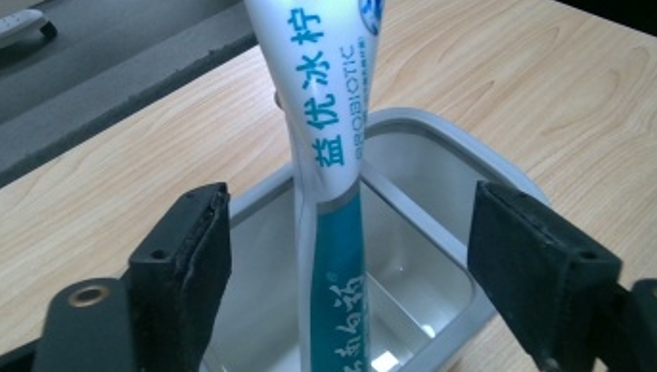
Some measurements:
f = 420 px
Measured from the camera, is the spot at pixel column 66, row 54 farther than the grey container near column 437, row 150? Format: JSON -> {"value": true}
